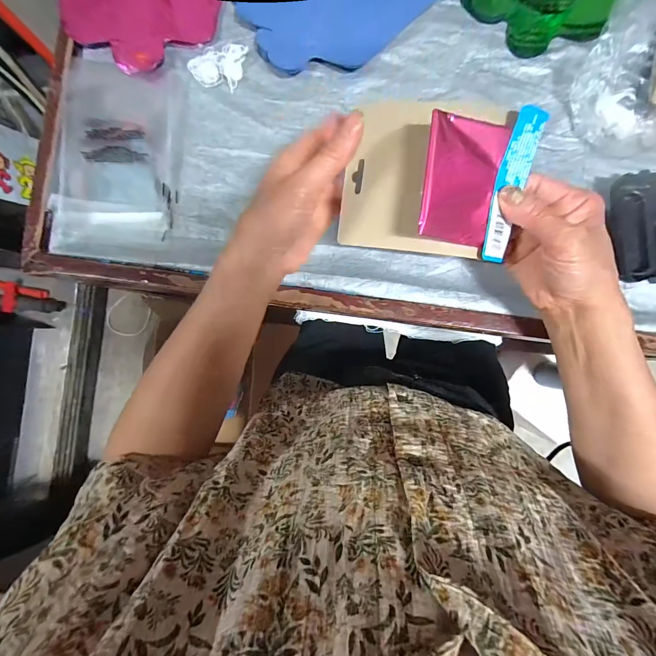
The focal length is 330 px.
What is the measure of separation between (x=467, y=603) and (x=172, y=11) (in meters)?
0.62

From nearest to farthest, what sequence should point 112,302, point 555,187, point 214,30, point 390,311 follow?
1. point 555,187
2. point 390,311
3. point 214,30
4. point 112,302

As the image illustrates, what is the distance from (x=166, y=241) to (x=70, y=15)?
0.30 metres

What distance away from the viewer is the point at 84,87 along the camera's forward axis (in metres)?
0.41

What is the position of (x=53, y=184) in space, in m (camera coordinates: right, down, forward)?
(-0.323, -0.169, 0.393)

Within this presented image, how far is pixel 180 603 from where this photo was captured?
0.17 m

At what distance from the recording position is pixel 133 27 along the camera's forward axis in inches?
15.73

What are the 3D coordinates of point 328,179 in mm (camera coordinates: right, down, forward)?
(0, -111, 249)

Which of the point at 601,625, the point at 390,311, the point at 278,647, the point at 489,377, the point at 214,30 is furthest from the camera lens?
the point at 489,377

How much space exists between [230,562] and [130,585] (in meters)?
0.05

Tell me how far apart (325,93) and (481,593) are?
0.47 m

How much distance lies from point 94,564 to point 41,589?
2.7 cm

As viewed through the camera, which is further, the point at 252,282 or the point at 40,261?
the point at 40,261

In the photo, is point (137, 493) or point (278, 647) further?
point (137, 493)

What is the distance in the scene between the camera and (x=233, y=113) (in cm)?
39.5

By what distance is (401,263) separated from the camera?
0.38m

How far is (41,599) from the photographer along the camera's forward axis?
0.609 ft

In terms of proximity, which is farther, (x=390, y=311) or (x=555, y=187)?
(x=390, y=311)

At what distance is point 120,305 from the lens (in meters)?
1.14

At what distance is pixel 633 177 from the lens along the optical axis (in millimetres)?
348

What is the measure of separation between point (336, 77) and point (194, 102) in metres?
0.17

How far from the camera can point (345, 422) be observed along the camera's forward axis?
305mm

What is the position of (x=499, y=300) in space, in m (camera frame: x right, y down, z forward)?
(0.182, -0.029, 0.355)
